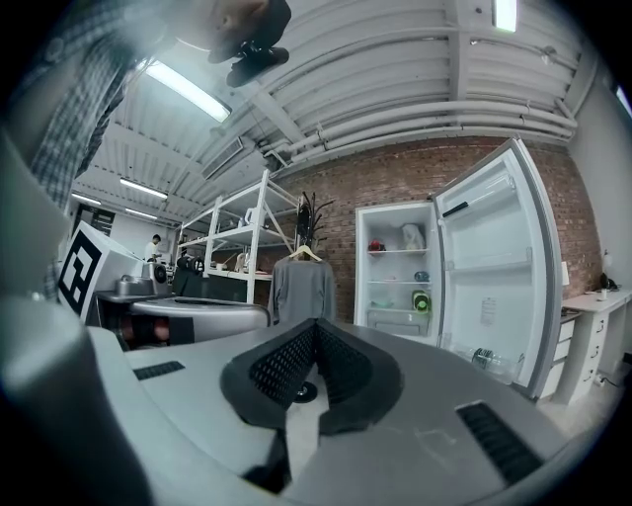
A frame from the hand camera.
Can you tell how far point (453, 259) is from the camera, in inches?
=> approximately 20.3 inches
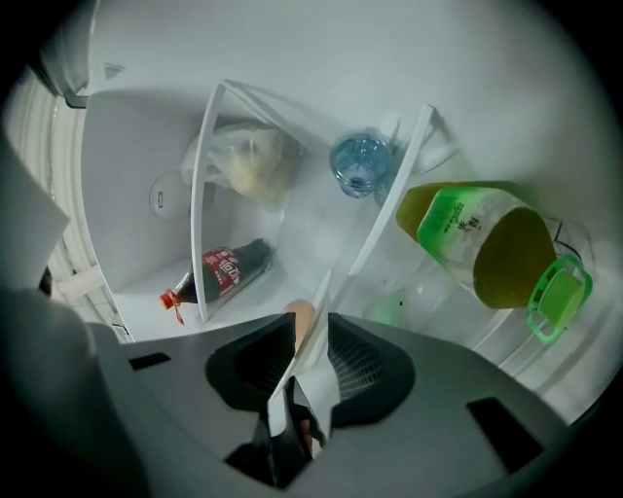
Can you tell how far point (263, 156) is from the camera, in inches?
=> approximately 9.3 inches
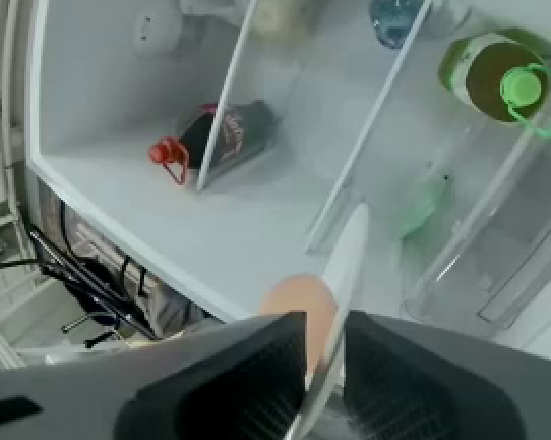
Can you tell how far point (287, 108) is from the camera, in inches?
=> approximately 26.0 inches
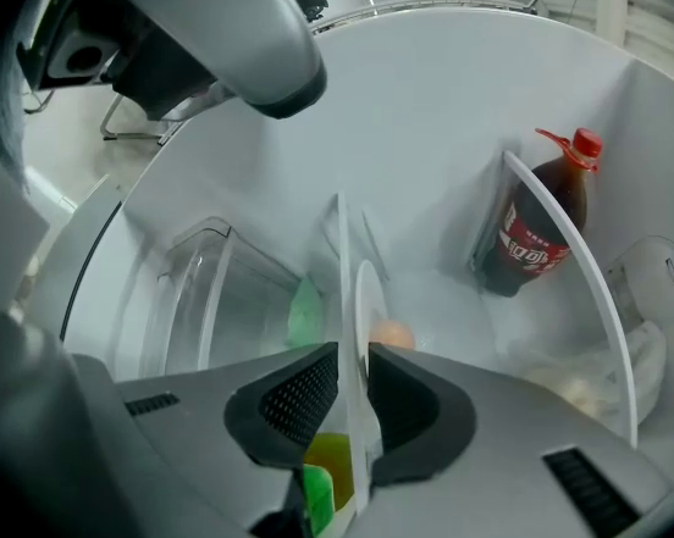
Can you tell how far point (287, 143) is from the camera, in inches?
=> approximately 5.7 inches
